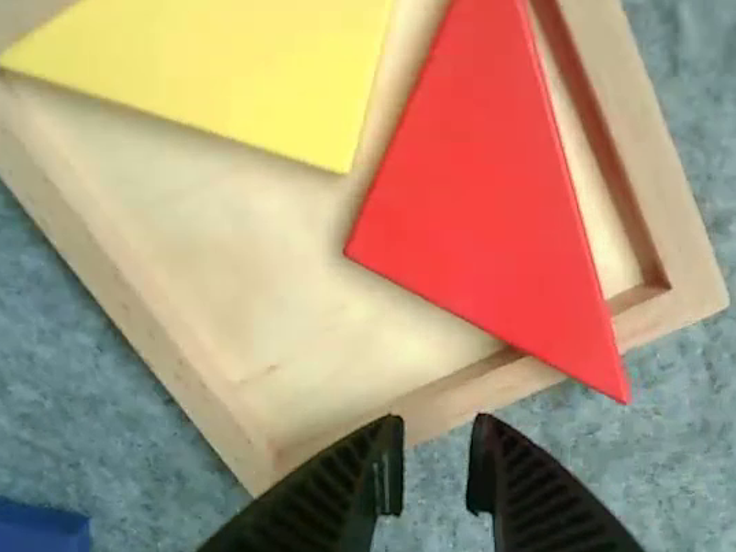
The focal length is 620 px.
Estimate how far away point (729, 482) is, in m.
0.16
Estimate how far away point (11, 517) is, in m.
0.16
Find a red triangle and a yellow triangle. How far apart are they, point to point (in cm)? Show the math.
Red triangle: pixel (470, 221), depth ~ 12.4 cm
Yellow triangle: pixel (259, 67), depth ~ 11.4 cm
Offset in the image plane ~ 4.7 cm
Depth offset = 12.4 - 11.4 = 1.0 cm
Total distance = sqrt(offset in the image plane**2 + depth offset**2) = sqrt(4.7**2 + 1.0**2) = 4.8 cm
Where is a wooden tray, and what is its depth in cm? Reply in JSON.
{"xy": [204, 241], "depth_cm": 13.4}
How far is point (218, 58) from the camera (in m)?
0.11
